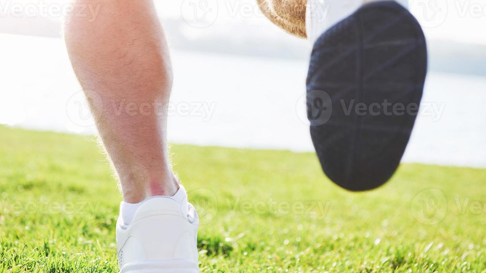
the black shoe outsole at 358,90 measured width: 9.9 cm
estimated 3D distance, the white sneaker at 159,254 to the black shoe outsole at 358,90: 25.6 cm
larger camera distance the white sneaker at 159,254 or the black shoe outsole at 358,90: The white sneaker
